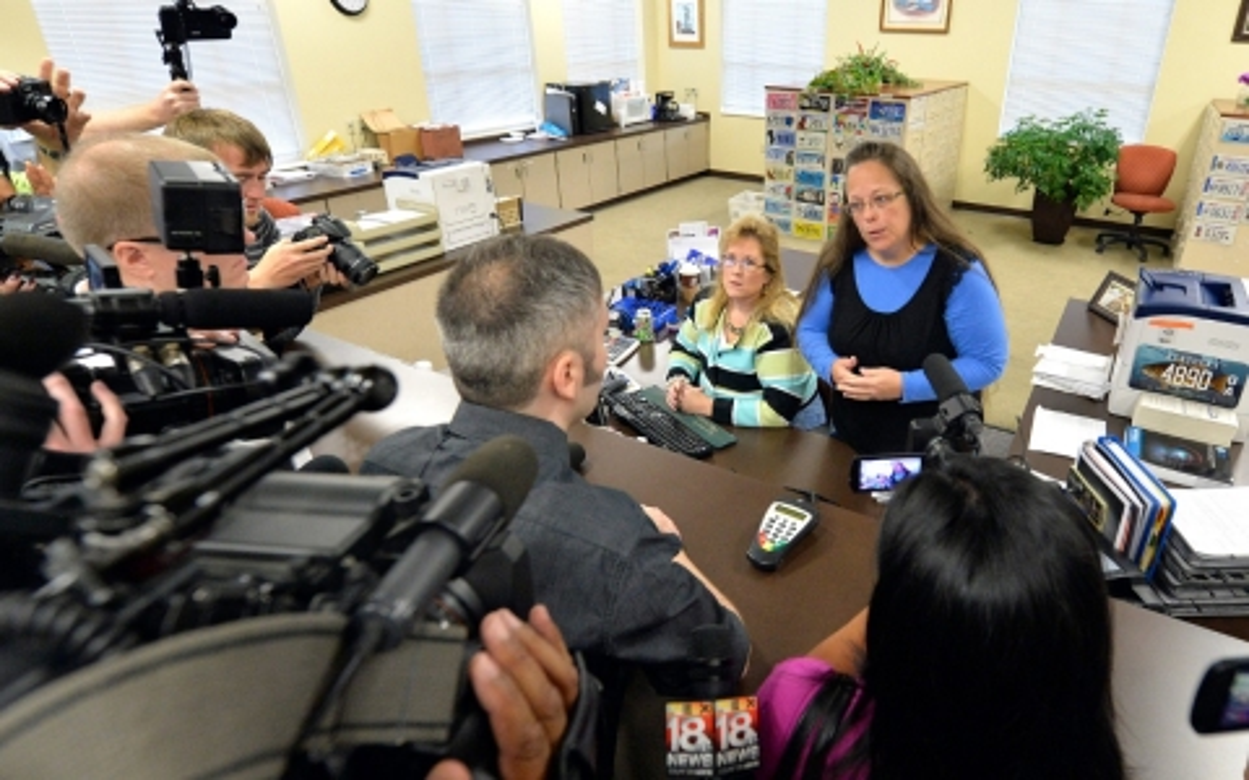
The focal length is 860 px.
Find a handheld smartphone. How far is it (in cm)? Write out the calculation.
Location: (883, 471)
Endpoints: (852, 479), (922, 461)
Span in pixels = √((922 − 852)² + (479 − 461)²) = 72 px
True span ≈ 12.6 cm
Distance from the camera = focal length × true span ÷ span in pixels = 860 × 12.6 ÷ 72 = 150.5 cm
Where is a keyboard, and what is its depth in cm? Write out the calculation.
Location: (657, 425)
Endpoints: (607, 396), (709, 456)
Span in pixels = √((709 − 607)² + (456 − 396)²) = 118 px
True span ≈ 32.2 cm
Distance from the camera = focal length × true span ÷ span in pixels = 860 × 32.2 ÷ 118 = 234.7 cm
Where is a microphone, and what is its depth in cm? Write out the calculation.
Location: (199, 308)
Endpoints: (87, 308), (313, 308)
Span in pixels = 313 − 87 = 226 px
True span ≈ 26.1 cm
Distance from the camera = focal length × true span ÷ span in pixels = 860 × 26.1 ÷ 226 = 99.3 cm
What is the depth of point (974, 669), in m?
0.968
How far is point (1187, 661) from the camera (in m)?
1.249
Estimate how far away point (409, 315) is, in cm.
340.7
